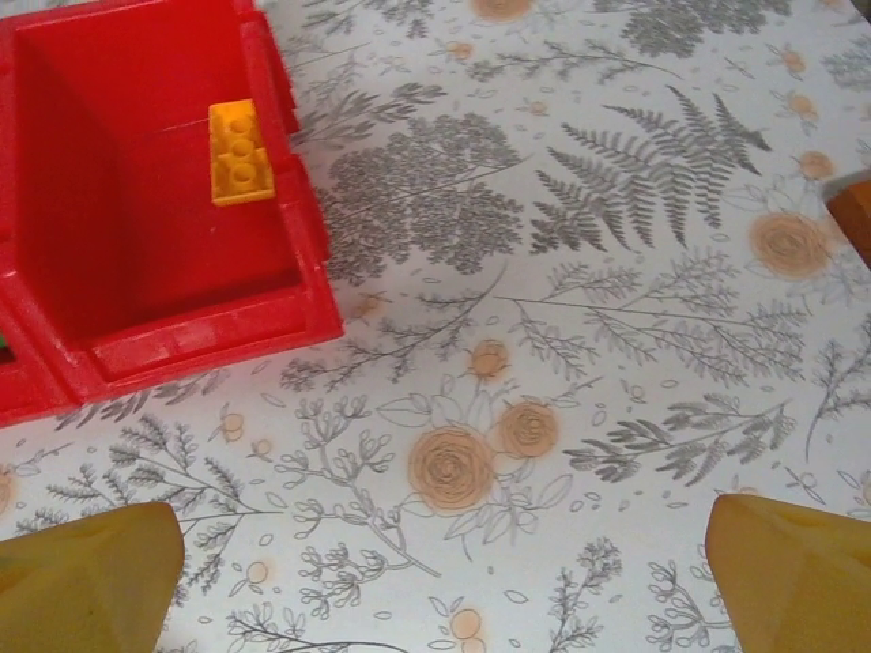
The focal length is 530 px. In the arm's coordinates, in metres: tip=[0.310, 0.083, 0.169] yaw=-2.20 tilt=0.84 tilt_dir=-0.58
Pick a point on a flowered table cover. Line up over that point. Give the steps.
Flowered table cover: pixel (603, 289)
Where the gripper would land: (461, 540)
Error right in the picture ≈ 0.079 m
Error up in the picture ≈ 0.121 m
Picture right, in the arm's axes = (cos(yaw), sin(yaw)) = (cos(-2.20), sin(-2.20)) = (-0.589, -0.808)
Picture up, in the arm's axes = (-sin(yaw), cos(yaw)) = (0.808, -0.589)
Move = error right * picture right + error up * picture up = 0.079 * (-0.589, -0.808) + 0.121 * (0.808, -0.589) = (0.051, -0.135) m
Goal = tip + move = (0.310, 0.083) + (0.051, -0.135) = (0.361, -0.052) m
Distance to move = sqrt(0.051^2 + (-0.135)^2) = 0.144 m
Lined up before the move (within 0.02 m)? 0.144 >= 0.02, so no
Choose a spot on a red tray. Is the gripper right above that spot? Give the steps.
Red tray: pixel (138, 285)
Where the gripper would land: (461, 540)
Error right in the picture ≈ -0.167 m
Error up in the picture ≈ 0.127 m
Picture right, in the arm's axes = (cos(yaw), sin(yaw)) = (cos(-2.20), sin(-2.20)) = (-0.589, -0.808)
Picture up, in the arm's axes = (-sin(yaw), cos(yaw)) = (0.808, -0.589)
Move = error right * picture right + error up * picture up = -0.167 * (-0.589, -0.808) + 0.127 * (0.808, -0.589) = (0.201, 0.060) m
Goal = tip + move = (0.310, 0.083) + (0.201, 0.060) = (0.511, 0.143) m
Distance to move = sqrt(0.201^2 + 0.060^2) = 0.210 m
Lined up (within 0.02 m)? 0.210 >= 0.02, so no
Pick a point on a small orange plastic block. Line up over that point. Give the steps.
Small orange plastic block: pixel (242, 180)
Where the gripper would land: (461, 540)
Error right in the picture ≈ -0.110 m
Error up in the picture ≈ 0.180 m
Picture right, in the arm's axes = (cos(yaw), sin(yaw)) = (cos(-2.20), sin(-2.20)) = (-0.589, -0.808)
Picture up, in the arm's axes = (-sin(yaw), cos(yaw)) = (0.808, -0.589)
Move = error right * picture right + error up * picture up = -0.110 * (-0.589, -0.808) + 0.180 * (0.808, -0.589) = (0.210, -0.017) m
Goal = tip + move = (0.310, 0.083) + (0.210, -0.017) = (0.520, 0.066) m
Distance to move = sqrt(0.210^2 + (-0.017)^2) = 0.211 m
Lined up before the move (within 0.02 m)? 0.211 >= 0.02, so no
